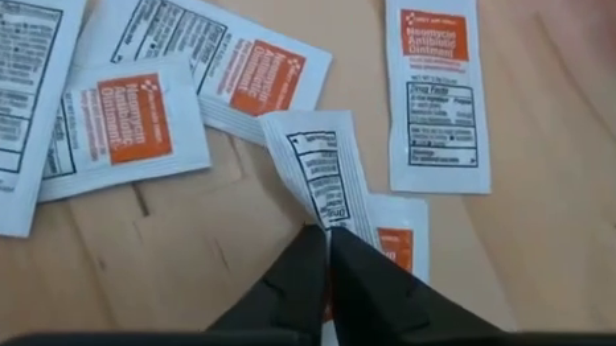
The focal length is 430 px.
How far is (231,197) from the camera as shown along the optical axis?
0.362ft

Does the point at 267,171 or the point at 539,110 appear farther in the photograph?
the point at 539,110

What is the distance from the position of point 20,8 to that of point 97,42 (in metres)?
0.021

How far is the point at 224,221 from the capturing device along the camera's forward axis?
0.109m

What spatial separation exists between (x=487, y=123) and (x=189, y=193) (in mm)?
89

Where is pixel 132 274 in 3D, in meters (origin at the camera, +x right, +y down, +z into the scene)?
(-0.043, 0.025, 0.102)

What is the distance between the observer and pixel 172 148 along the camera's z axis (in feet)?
0.356

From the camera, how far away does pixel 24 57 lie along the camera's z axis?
0.103 m

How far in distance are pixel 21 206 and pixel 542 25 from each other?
0.161 m

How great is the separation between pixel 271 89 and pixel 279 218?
3.5cm

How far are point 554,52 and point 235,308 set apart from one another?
13.3 cm

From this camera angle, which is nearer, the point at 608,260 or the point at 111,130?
the point at 111,130

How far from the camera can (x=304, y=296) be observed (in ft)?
0.226

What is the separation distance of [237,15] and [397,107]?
2.07 inches

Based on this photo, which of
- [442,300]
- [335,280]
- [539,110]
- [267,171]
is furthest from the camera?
[539,110]

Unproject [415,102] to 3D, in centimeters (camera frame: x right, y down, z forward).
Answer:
(3.1, -2.1, 12.7)

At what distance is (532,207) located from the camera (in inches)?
5.11

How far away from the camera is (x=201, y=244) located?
107 mm

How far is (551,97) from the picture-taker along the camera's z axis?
0.454 feet

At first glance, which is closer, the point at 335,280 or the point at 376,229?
the point at 335,280

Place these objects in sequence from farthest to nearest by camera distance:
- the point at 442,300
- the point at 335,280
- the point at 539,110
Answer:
the point at 539,110 → the point at 335,280 → the point at 442,300

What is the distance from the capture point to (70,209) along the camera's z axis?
10.1cm

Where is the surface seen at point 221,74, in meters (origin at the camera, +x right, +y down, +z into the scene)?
(-0.024, -0.027, 0.115)
